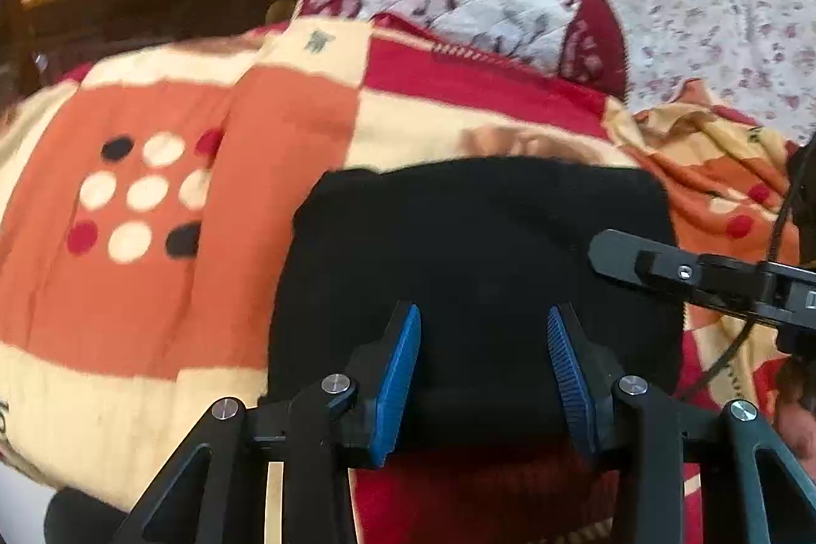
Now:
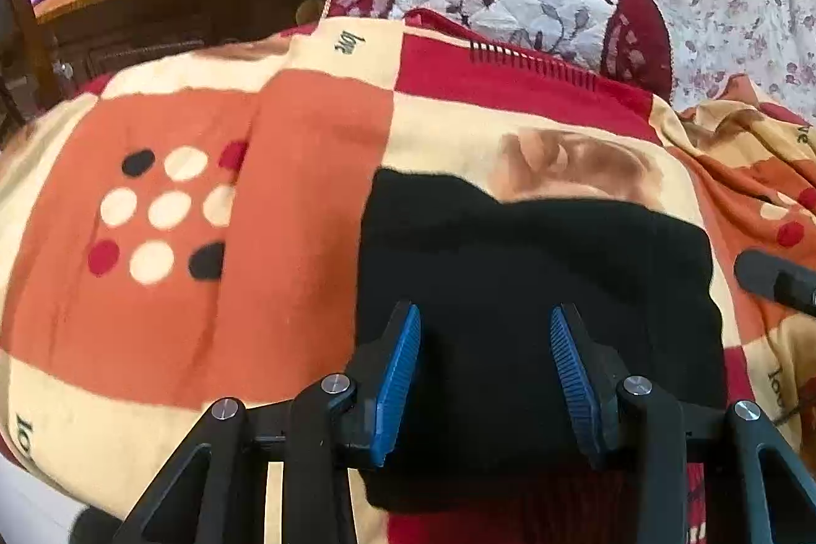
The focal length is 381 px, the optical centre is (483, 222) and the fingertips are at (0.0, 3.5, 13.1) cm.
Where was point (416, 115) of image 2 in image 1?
[382, 110]
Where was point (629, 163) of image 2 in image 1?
[580, 159]
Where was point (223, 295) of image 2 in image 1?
[199, 273]
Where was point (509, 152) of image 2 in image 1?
[466, 145]
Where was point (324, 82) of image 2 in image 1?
[295, 78]
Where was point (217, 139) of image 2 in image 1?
[193, 127]
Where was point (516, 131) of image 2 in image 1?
[473, 127]
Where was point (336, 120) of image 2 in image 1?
[306, 113]
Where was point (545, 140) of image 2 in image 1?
[501, 135]
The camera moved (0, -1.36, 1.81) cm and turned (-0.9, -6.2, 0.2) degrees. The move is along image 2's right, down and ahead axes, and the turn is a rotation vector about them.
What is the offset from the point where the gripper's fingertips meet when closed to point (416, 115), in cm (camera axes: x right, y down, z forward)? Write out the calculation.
Same point in image 1: (382, 110)
Lens distortion: small
With the camera's turn undone = (382, 110) rotated by (0.9, 6.2, -0.2) degrees = (424, 106)
Shift in y = 106 - 115 = -9 px, too small to triangulate
Estimated depth: about 27.8 cm
Right of the camera: about -5.0 cm
Down from the camera: about -8.1 cm
Offset = (right, down, depth) - fingertips = (-5.0, -8.1, 27.8) - (0.0, 3.5, 13.1) = (-5.0, -11.6, 14.7) cm
Is that point where the fingertips would close? no
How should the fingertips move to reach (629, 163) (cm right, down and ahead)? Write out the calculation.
Same point in image 1: (580, 159)
Lens distortion: too large to triangulate
Estimated depth: about 32.9 cm
Right of the camera: about 13.5 cm
Down from the camera: about -5.4 cm
Offset = (right, down, depth) - fingertips = (13.5, -5.4, 32.9) - (0.0, 3.5, 13.1) = (13.5, -8.9, 19.8) cm
Is that point where the fingertips would close? no
